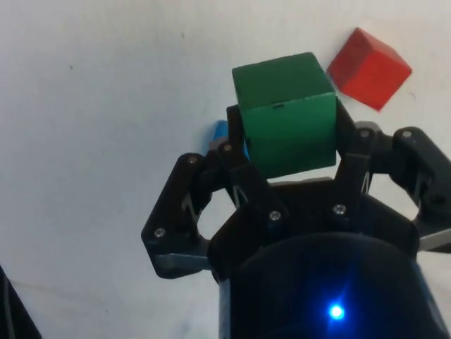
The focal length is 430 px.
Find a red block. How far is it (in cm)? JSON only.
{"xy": [368, 69], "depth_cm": 39.4}
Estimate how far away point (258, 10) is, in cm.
40.2
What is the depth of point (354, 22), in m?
0.417
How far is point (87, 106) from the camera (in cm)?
45.0
